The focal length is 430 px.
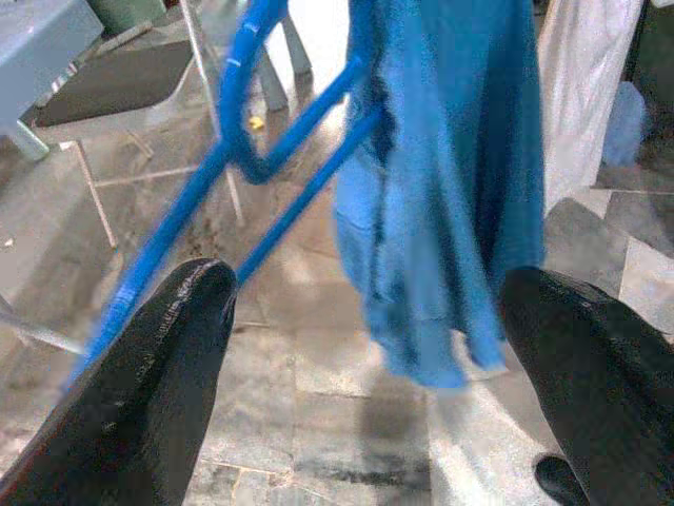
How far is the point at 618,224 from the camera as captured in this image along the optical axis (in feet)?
3.411

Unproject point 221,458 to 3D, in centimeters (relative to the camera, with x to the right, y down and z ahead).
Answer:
(-23.6, 40.9, 84.8)

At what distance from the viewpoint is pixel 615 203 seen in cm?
107.8

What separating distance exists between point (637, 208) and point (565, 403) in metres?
1.204

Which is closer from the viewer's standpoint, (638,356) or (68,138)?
(638,356)

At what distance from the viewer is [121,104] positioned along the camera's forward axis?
37.86 inches

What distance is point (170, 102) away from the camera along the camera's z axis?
94.9cm

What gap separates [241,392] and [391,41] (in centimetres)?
85.4

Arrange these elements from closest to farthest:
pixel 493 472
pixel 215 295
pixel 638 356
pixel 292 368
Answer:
pixel 638 356 < pixel 215 295 < pixel 493 472 < pixel 292 368

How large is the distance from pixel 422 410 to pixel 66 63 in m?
0.785

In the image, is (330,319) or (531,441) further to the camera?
(330,319)

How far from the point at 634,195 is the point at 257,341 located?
0.999 metres

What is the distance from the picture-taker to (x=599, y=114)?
2.613ft

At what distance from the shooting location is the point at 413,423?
0.831m

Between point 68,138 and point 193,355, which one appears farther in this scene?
point 68,138

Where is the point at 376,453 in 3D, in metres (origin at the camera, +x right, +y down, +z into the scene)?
(0.067, 0.382, 0.809)

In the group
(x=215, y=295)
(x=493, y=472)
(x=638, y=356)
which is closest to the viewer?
(x=638, y=356)

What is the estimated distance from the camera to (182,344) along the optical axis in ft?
0.233

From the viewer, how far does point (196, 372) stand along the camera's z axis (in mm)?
78

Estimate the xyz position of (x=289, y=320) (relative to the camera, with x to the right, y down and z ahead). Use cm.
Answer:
(-12.2, 16.4, 100.8)

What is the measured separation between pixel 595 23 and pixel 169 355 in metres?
0.807

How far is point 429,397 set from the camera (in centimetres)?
85.5

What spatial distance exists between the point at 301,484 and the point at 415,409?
0.256m
